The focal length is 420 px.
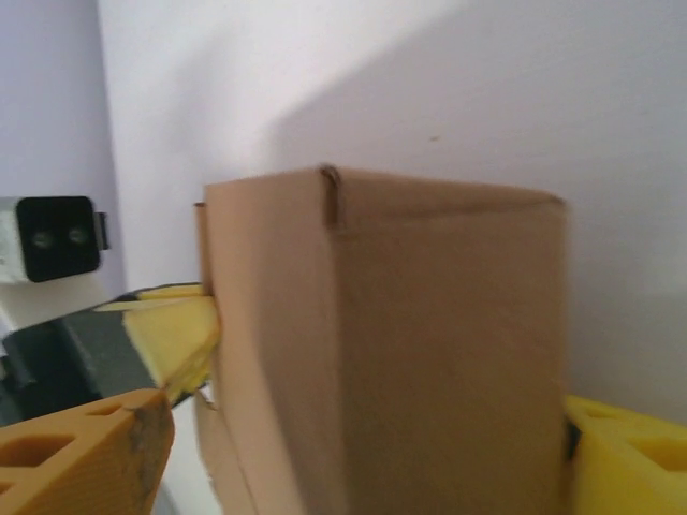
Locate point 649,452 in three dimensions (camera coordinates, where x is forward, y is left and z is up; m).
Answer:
(0.071, -0.052, -0.033)

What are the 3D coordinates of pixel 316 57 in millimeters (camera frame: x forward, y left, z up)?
(166, 12, 79)

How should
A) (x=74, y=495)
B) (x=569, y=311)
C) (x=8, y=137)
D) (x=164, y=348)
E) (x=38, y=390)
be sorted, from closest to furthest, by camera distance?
(x=74, y=495) → (x=569, y=311) → (x=164, y=348) → (x=38, y=390) → (x=8, y=137)

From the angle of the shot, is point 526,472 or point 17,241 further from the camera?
point 17,241

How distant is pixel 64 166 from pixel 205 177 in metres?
0.418

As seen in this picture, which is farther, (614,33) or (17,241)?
(17,241)

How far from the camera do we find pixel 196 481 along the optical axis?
40.3 cm

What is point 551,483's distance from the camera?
0.074 metres

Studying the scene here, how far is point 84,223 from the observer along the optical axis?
0.223 meters

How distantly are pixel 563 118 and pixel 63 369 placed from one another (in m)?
0.205

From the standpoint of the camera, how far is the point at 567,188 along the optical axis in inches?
3.73

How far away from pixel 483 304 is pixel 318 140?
0.124 meters

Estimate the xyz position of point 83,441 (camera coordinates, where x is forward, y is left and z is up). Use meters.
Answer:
(0.068, 0.043, -0.031)

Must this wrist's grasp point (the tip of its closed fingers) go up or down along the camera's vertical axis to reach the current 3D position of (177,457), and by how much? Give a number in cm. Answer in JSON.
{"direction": "down", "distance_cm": 18.8}

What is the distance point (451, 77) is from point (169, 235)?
12.76 inches

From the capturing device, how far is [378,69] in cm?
13.8

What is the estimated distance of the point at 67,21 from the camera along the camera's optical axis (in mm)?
557

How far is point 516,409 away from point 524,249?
0.088 ft

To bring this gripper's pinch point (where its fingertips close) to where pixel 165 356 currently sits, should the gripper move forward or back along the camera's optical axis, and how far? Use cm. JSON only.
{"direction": "forward", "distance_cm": 5.6}

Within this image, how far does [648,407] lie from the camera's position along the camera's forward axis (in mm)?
87

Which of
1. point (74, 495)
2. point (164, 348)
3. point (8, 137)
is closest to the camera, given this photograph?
point (74, 495)

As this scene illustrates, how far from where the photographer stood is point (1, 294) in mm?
188

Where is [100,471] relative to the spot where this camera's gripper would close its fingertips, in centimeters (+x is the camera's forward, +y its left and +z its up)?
(-2.4, 4.2, 0.0)

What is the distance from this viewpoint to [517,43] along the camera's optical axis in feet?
0.327

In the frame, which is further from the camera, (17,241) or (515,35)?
(17,241)

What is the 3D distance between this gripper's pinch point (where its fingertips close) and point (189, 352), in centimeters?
8.2

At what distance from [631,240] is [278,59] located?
0.162 meters
